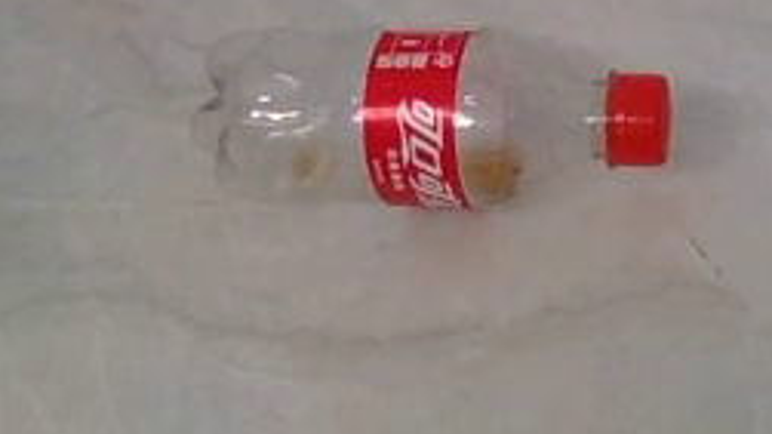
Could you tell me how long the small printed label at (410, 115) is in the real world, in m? 0.056 m
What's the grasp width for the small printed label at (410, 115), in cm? 3.1 cm
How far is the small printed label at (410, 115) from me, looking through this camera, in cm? 38.3 cm
